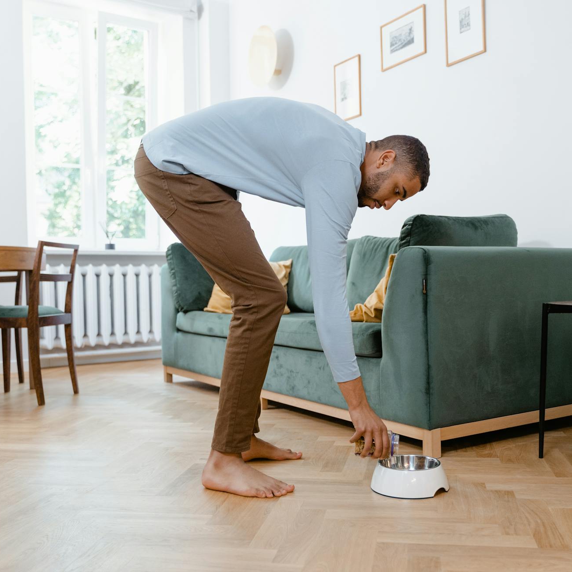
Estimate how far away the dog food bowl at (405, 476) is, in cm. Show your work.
Edge pixels: (371, 480), (448, 480)
Actual span ≈ 19.4 cm
Span in pixels = 448 - 371 = 77 px
Focal length ≈ 650 px
Depth = focal length * actual span / span in pixels = 650 * 19.4 / 77 = 163.8 cm
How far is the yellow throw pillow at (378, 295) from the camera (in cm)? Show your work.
Edge pixels: (391, 254), (375, 322)
Actual span ≈ 25.6 cm
Span in pixels = sqrt((391 - 375)^2 + (322 - 254)^2) = 70 px
Depth = focal length * actual span / span in pixels = 650 * 25.6 / 70 = 237.7 cm
